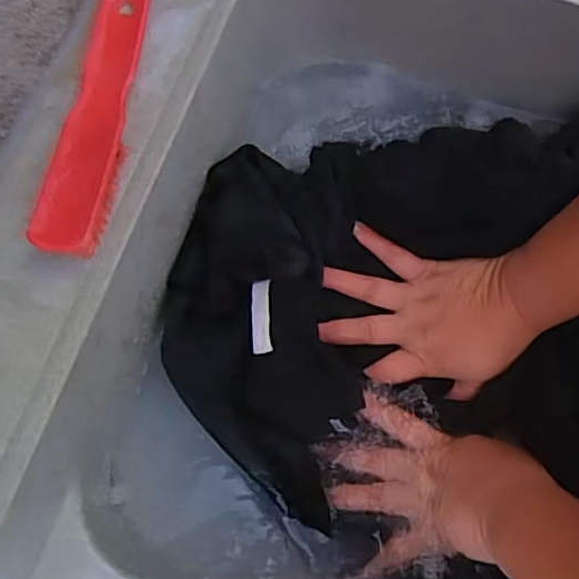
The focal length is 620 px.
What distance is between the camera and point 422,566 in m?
0.450

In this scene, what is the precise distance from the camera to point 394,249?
1.706ft

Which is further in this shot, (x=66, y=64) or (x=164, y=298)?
(x=164, y=298)

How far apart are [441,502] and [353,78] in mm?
351

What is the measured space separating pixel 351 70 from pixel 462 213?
0.164 metres

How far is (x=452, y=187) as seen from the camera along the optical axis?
47.8 cm

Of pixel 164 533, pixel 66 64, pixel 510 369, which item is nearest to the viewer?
pixel 66 64

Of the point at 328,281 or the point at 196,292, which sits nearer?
the point at 196,292

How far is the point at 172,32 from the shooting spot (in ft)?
1.279

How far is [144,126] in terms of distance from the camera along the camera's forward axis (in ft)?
1.222

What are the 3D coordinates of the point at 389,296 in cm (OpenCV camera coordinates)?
(8.3, 0.5, 51.5)

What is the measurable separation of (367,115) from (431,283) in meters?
0.152

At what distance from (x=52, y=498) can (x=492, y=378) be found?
330 mm

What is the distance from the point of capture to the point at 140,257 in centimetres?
38.9

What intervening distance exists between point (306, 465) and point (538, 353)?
0.677 ft

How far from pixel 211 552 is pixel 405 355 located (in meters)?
0.209

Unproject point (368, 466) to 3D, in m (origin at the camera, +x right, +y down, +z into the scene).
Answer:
(0.061, 0.137, 0.483)

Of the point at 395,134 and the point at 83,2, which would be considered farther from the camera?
the point at 395,134

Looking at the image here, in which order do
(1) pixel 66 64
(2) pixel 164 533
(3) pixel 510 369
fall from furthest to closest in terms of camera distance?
(3) pixel 510 369, (2) pixel 164 533, (1) pixel 66 64

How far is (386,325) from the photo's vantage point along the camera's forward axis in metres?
0.511

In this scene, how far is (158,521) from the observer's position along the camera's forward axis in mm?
435

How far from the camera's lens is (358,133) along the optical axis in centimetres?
52.3

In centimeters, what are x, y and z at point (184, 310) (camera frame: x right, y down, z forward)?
(-7.6, 1.5, 45.4)
